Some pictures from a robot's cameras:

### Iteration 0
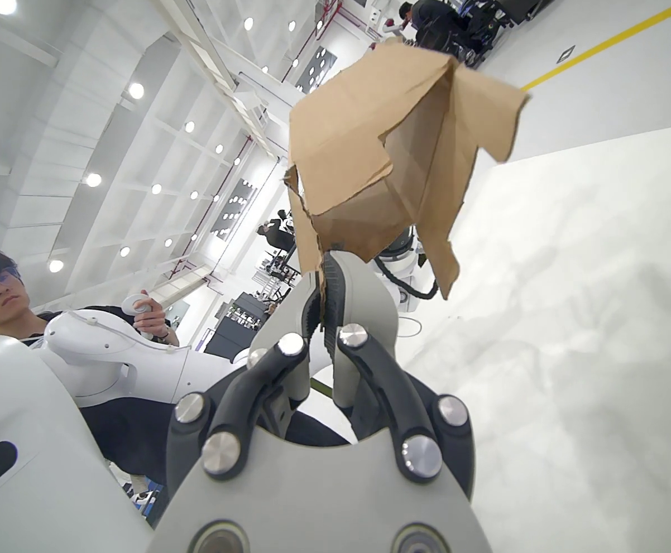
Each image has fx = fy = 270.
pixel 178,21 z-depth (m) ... 2.8
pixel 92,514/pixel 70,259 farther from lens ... pixel 70,259

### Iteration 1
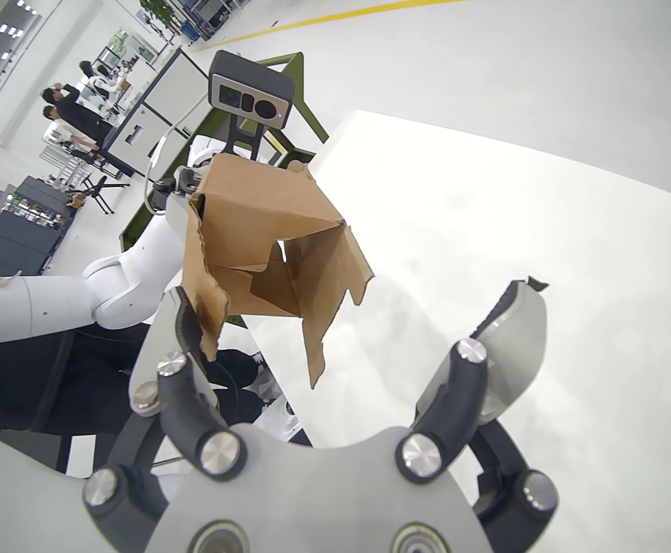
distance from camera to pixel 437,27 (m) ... 1.5
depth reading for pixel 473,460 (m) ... 0.3
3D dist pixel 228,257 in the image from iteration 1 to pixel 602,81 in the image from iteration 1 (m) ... 1.5
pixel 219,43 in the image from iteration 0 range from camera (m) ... 3.7
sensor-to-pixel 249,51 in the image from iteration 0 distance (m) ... 4.5
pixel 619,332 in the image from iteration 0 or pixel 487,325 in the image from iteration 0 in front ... pixel 619,332 in the image from iteration 0
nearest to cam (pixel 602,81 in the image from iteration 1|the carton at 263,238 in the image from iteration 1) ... carton at 263,238 in the image from iteration 1
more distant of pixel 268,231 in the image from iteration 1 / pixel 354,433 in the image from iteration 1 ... pixel 354,433 in the image from iteration 1
